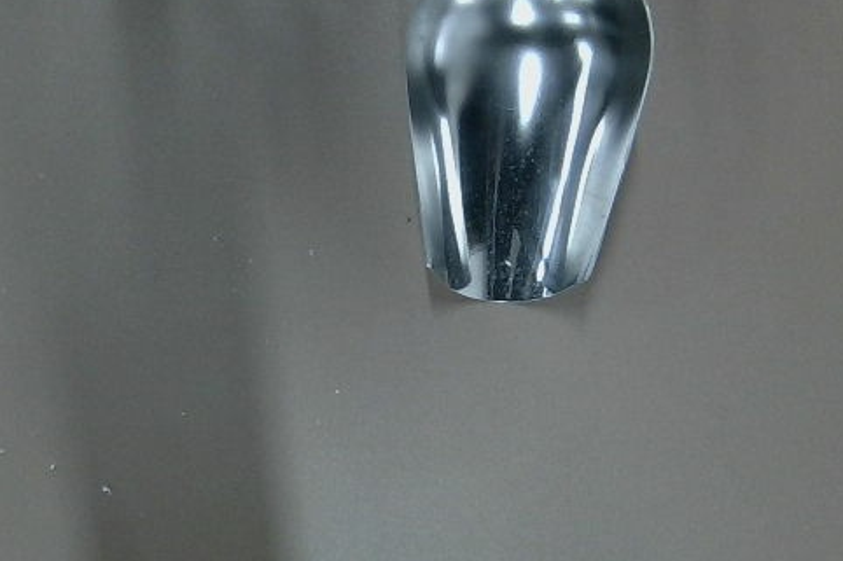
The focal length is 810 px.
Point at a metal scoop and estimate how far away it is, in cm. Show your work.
Pixel: (530, 37)
Endpoints: (411, 110), (639, 110)
Apparent size = 639 − 411 = 228 px
Real size ≈ 9.2 cm
Depth = focal length × real size ÷ apparent size = 810 × 9.2 ÷ 228 = 32.7 cm
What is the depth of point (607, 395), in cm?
36.0
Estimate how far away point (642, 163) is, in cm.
35.4
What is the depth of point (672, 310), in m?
0.357
